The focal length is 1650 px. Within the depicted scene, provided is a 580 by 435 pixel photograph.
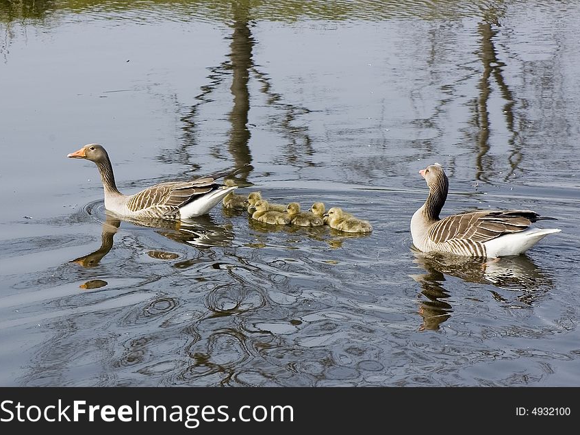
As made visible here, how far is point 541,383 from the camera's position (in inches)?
438

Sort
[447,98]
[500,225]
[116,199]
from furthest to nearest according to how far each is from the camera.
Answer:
[447,98] → [116,199] → [500,225]

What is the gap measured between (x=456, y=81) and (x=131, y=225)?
1401 cm

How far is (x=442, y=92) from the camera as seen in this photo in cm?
3058

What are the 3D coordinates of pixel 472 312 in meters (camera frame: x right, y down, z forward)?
(1.51, 0.79, 13.64)

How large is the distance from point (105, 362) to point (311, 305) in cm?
248

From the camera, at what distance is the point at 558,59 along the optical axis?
113 feet

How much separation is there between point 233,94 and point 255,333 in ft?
58.8

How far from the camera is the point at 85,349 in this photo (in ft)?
40.8

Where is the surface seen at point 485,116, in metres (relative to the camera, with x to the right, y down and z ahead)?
(3.25, -1.68, 27.44)

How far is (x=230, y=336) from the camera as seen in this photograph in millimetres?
12687

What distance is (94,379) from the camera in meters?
11.4

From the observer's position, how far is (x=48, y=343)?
41.6ft

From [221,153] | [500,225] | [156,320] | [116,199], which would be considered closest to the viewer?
[156,320]

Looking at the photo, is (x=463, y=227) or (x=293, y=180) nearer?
(x=463, y=227)

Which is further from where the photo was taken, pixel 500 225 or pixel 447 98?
pixel 447 98

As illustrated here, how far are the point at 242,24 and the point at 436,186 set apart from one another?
22.4 meters

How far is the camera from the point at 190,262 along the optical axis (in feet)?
53.7

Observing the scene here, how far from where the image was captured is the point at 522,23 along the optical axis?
4273 cm

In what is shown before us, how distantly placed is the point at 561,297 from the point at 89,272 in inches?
179

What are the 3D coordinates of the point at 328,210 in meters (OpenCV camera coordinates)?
(0.46, -0.08, 19.67)

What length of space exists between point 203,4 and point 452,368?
35466 mm

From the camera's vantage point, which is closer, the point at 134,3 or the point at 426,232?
the point at 426,232
